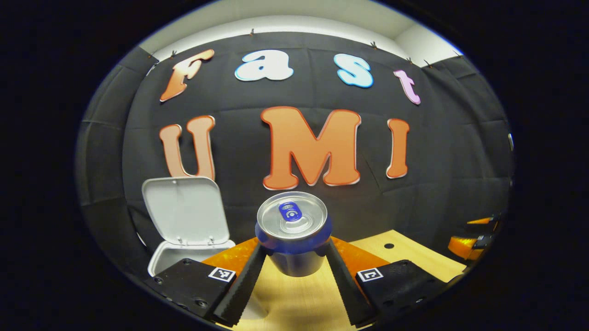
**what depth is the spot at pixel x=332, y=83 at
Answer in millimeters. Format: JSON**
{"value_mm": 525}

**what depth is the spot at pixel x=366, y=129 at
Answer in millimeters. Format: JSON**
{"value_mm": 557}

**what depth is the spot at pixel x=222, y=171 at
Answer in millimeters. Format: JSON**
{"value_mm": 517}

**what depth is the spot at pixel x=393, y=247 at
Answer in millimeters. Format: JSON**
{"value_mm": 520}

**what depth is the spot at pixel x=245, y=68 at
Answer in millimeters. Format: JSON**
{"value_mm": 482}

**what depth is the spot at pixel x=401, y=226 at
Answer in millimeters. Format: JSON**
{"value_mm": 693}

